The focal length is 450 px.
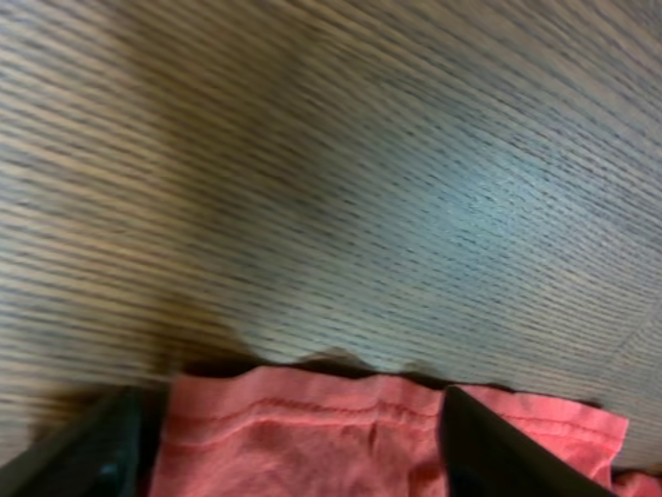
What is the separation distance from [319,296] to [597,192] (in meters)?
0.085

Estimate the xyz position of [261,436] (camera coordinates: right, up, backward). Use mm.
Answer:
(-18, -49, -115)

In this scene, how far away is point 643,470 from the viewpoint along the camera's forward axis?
24.6 cm

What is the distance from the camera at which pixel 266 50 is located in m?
0.081

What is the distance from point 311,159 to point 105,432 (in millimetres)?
65

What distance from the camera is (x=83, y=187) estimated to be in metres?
0.080

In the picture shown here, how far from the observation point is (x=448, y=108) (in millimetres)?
101

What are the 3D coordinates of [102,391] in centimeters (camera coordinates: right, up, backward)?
(-5.4, -3.4, -10.1)

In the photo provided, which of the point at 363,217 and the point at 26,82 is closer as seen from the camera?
the point at 26,82

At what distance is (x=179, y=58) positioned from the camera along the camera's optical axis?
0.076 meters

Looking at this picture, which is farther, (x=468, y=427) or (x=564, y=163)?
(x=564, y=163)

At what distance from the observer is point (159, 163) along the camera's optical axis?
3.27 inches

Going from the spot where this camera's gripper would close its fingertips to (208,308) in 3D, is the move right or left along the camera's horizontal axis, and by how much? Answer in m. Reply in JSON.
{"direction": "left", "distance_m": 0.019}

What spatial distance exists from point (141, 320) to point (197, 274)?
17 millimetres

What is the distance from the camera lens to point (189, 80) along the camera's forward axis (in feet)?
0.257

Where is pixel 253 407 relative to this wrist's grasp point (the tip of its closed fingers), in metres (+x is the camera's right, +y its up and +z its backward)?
(-0.011, -0.006, -0.016)

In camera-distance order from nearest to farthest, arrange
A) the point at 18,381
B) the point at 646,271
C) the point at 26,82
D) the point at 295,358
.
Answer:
the point at 26,82 < the point at 18,381 < the point at 295,358 < the point at 646,271

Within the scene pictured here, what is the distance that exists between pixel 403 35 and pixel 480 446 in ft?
0.254

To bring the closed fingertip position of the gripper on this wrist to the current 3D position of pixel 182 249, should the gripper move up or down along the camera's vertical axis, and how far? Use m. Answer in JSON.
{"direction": "up", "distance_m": 0.034}

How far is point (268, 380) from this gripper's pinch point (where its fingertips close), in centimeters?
2.2

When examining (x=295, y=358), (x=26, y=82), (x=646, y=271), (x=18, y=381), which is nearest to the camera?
(x=26, y=82)

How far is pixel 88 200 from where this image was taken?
3.19 inches

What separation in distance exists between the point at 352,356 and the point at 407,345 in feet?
0.058

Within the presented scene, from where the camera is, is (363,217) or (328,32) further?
(363,217)

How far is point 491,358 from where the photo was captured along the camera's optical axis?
15.1 centimetres

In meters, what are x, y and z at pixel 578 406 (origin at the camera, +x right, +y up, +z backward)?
(0.097, -0.062, -0.184)

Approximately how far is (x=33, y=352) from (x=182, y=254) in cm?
3.9
